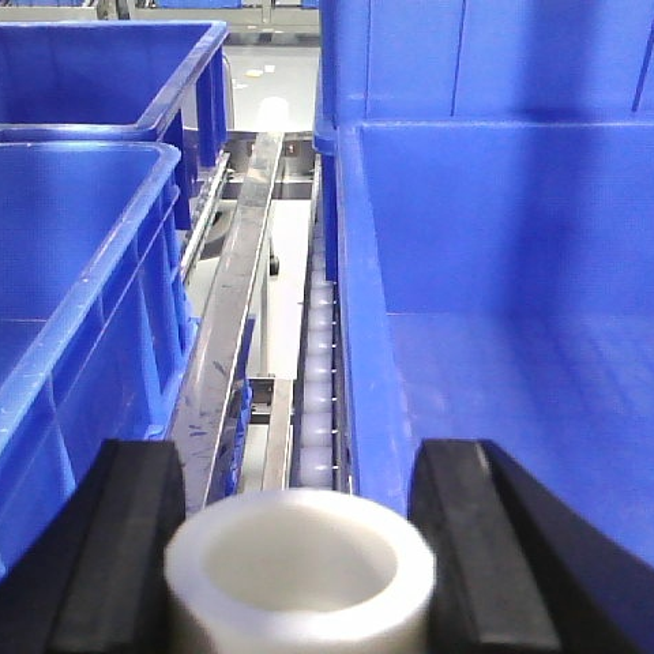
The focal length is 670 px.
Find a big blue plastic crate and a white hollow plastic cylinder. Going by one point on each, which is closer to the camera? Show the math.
Big blue plastic crate: at (26, 327), depth ≈ 56.5 cm
White hollow plastic cylinder: at (301, 571), depth ≈ 10.0 cm
Compare the depths: 10.0 < 56.5
Closer to the camera: white hollow plastic cylinder
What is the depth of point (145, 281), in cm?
42.1
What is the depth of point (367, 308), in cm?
27.9
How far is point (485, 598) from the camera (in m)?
0.07
